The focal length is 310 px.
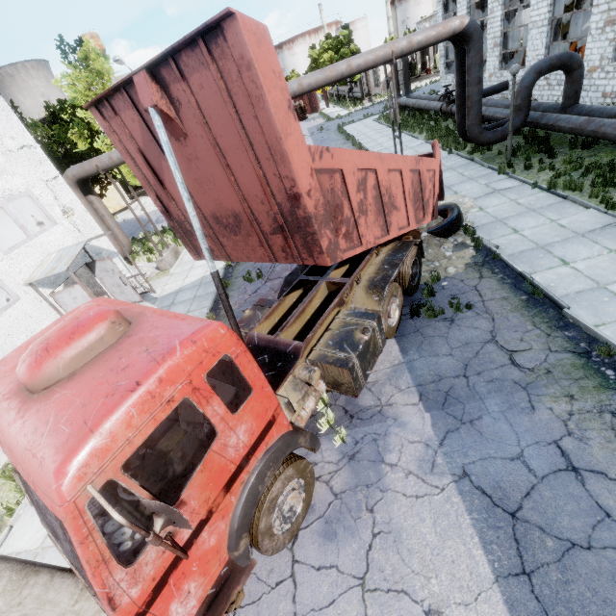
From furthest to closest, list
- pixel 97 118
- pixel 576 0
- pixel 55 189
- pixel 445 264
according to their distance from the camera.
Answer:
pixel 576 0 → pixel 55 189 → pixel 445 264 → pixel 97 118

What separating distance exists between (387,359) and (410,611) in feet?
13.1

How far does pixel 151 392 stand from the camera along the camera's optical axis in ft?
8.23

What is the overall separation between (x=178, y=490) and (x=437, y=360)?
16.8 feet

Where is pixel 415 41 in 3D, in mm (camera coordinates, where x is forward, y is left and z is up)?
(10898, -3797, 9417)

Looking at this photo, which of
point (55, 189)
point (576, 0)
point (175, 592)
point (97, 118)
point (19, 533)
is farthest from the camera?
point (576, 0)

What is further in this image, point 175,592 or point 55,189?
point 55,189

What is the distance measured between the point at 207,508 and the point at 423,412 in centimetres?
400

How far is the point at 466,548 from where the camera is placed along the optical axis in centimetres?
397

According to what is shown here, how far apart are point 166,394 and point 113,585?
57.4 inches

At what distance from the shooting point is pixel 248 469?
3.46 meters

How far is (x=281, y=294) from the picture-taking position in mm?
7785

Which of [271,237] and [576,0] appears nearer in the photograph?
[271,237]

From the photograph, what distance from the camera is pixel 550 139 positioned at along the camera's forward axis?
1315cm

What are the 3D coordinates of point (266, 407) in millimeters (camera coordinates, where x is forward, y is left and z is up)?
(3594, 489, -1162)

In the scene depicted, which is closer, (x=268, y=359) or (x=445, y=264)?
(x=268, y=359)

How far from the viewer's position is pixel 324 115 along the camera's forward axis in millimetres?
45562

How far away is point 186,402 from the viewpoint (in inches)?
133

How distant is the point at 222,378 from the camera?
441cm

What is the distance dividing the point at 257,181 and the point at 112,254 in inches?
511

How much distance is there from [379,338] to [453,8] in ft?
113

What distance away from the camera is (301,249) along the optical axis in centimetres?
426

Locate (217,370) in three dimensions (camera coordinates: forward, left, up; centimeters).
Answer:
(429, 127, -86)
